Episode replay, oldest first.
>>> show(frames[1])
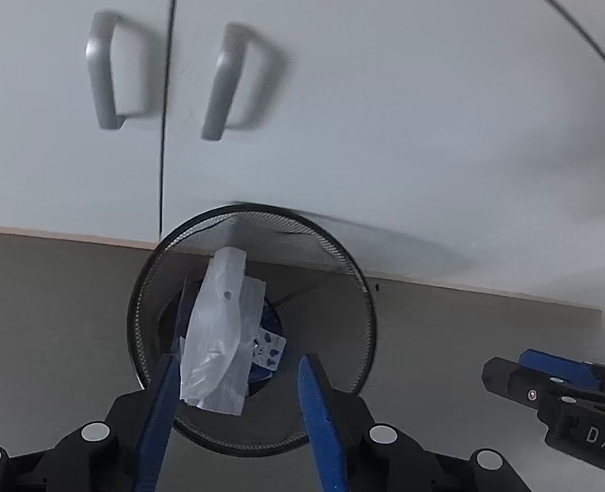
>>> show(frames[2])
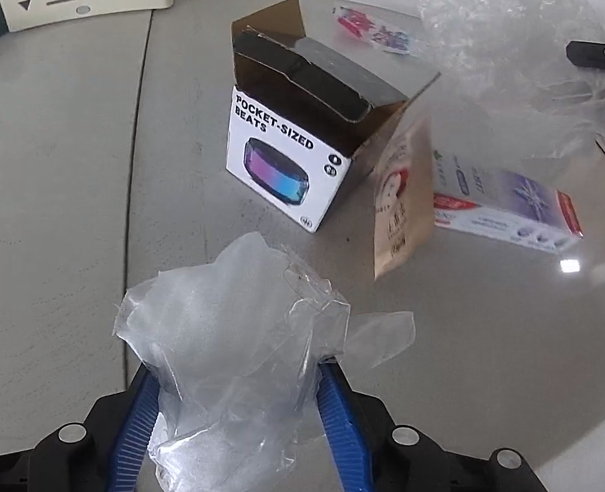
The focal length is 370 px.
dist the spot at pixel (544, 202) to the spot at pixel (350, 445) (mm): 299
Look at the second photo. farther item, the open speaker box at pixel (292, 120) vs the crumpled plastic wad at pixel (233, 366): open speaker box
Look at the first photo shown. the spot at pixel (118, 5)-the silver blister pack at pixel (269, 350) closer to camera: spot at pixel (118, 5)
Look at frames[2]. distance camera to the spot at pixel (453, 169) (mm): 251
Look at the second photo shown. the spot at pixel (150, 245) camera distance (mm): 208
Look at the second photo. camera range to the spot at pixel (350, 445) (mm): 76
